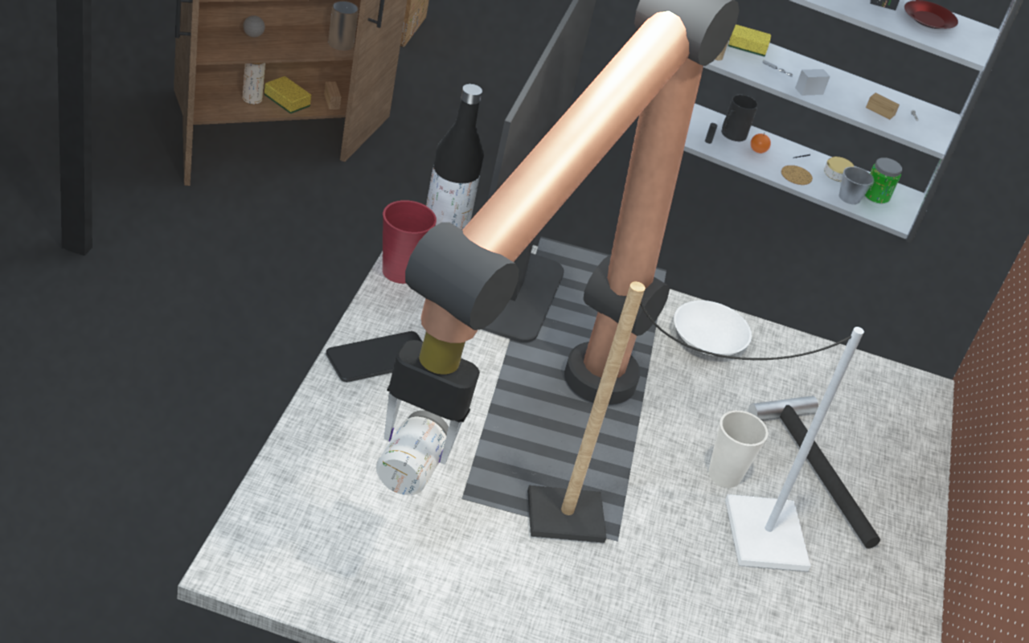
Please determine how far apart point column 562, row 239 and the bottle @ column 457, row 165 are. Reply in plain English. 1.49 m or so.
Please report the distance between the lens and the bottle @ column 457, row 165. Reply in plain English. About 2.25 m from the camera.
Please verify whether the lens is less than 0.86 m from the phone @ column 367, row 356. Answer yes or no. no
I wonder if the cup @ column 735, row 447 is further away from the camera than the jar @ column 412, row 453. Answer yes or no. yes
